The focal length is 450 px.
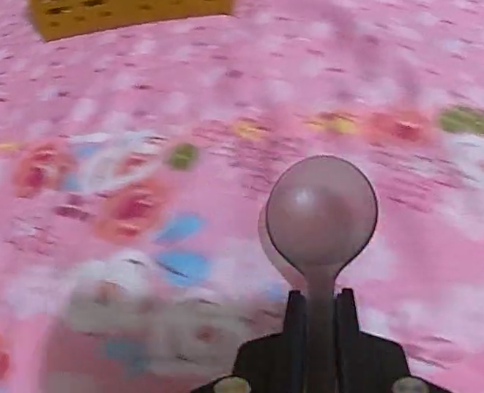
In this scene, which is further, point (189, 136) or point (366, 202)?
point (189, 136)

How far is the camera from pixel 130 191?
187mm

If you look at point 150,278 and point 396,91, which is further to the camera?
point 396,91

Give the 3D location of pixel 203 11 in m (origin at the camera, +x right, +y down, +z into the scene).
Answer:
(-0.029, -0.121, 0.282)

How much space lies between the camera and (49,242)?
17.6cm

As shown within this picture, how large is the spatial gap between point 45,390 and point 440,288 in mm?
138

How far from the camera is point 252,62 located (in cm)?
23.2

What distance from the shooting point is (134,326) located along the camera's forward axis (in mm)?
146

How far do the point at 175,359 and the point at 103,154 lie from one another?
107 millimetres

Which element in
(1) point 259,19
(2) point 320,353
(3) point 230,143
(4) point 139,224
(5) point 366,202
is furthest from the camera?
(1) point 259,19

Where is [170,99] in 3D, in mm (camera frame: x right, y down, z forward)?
(-37, -48, 223)

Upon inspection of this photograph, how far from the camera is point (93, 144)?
21.1 cm

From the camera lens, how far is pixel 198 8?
28.0 centimetres

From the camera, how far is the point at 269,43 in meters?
0.243

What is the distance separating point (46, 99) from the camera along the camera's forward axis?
0.246 metres

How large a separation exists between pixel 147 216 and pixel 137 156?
0.036 m

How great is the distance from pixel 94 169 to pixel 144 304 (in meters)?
0.076
